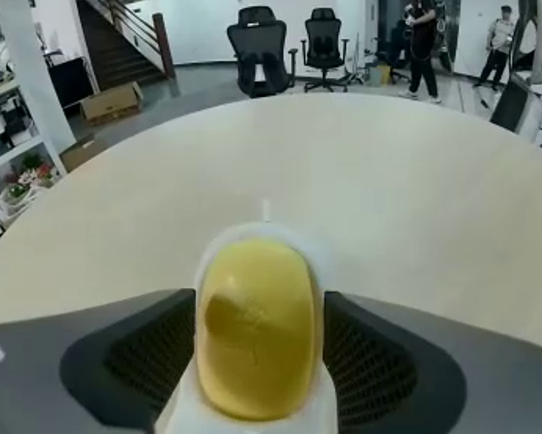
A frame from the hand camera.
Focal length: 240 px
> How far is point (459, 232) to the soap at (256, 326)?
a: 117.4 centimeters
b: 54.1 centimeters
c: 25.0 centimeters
c
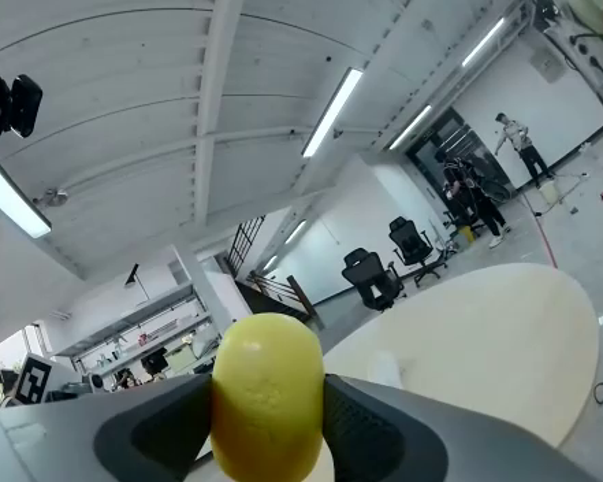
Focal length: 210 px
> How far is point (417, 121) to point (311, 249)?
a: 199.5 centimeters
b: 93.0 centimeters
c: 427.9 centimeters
c
